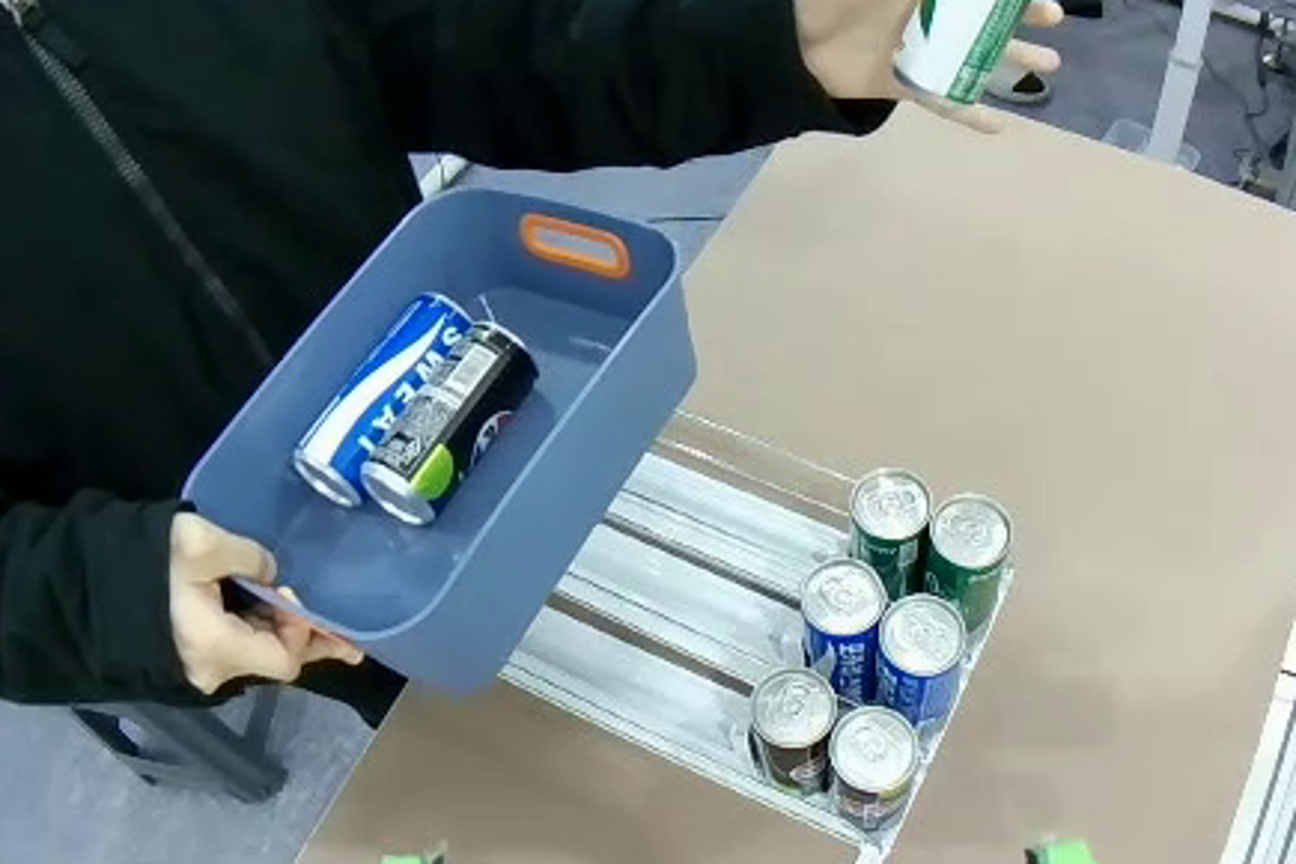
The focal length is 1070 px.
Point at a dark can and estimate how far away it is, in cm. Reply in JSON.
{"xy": [460, 409], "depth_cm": 60.2}
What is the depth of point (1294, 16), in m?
2.493
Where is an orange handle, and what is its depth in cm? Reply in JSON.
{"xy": [561, 242], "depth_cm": 66.3}
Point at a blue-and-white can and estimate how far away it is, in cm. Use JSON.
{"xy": [335, 451], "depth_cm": 59.0}
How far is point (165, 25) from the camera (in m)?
0.526
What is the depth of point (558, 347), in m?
0.698
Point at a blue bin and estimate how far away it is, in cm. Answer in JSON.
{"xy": [442, 600], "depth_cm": 52.1}
